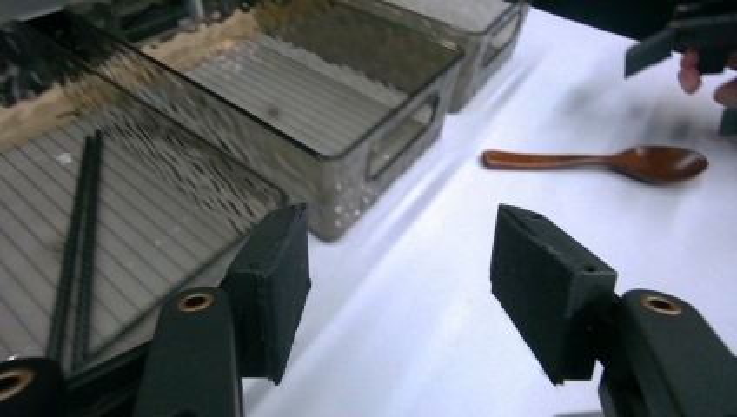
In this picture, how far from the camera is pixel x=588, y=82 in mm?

397 millimeters

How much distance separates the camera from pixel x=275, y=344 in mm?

77 millimeters

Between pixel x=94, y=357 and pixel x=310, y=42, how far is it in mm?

297 millimeters

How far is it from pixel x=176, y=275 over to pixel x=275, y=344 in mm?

178 millimeters

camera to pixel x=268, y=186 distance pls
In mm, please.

177 millimeters

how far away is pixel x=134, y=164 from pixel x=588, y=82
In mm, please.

435 millimeters

